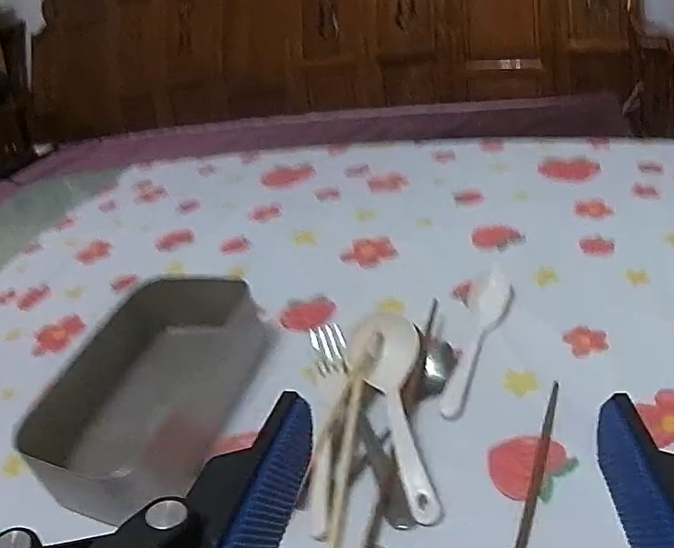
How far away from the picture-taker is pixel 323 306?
49.1cm

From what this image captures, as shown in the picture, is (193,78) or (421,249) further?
(193,78)

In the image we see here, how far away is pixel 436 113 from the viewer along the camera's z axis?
51.02 inches

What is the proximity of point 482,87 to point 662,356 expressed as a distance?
3.666 ft

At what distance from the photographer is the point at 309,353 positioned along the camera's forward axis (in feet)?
1.446

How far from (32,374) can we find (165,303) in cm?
16.7

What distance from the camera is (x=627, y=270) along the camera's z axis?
1.461 feet

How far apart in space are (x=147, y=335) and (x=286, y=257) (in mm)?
169

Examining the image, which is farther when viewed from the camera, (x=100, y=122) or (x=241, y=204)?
(x=100, y=122)

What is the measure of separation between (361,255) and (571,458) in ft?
1.010

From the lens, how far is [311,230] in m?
0.625

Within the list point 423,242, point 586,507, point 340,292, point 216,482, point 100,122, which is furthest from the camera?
point 100,122

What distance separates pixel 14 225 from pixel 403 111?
93.8cm

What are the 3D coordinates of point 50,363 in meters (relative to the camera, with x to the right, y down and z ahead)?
(-0.287, 0.086, 0.498)

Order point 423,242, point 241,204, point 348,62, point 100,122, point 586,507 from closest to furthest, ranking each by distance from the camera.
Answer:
point 586,507, point 423,242, point 241,204, point 348,62, point 100,122

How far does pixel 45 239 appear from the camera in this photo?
30.97 inches

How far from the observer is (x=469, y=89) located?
133.6 centimetres

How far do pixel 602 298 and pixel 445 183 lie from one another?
0.959 feet

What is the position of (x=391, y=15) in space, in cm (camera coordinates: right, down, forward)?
(11.9, -67.6, 135.8)

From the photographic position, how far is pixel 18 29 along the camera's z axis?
1911 millimetres

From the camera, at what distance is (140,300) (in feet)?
1.559

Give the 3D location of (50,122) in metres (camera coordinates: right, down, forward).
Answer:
(-1.146, -0.567, 1.929)

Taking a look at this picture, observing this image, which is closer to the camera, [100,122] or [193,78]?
[193,78]
